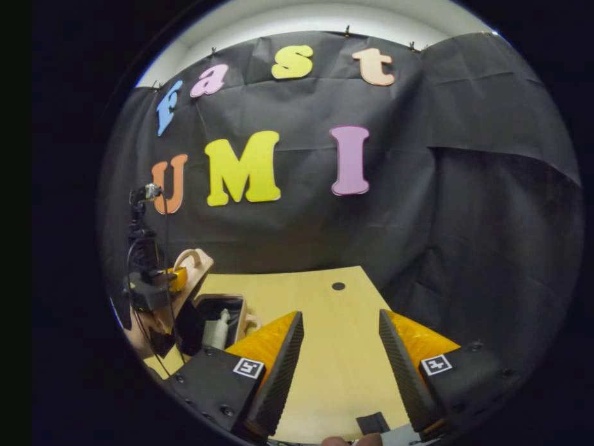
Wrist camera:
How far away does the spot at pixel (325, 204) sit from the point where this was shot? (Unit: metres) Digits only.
0.879
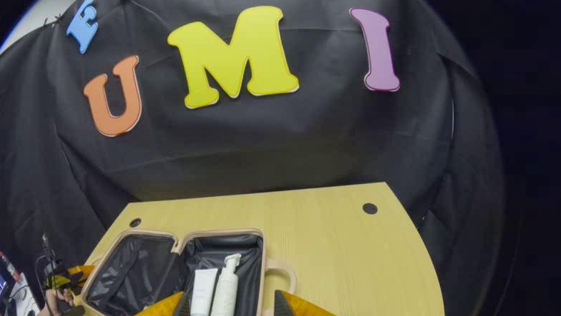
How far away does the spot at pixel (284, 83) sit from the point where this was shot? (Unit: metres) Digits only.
0.721
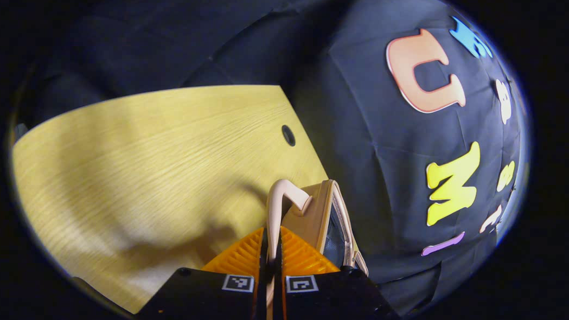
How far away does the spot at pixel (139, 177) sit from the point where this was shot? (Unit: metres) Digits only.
0.083
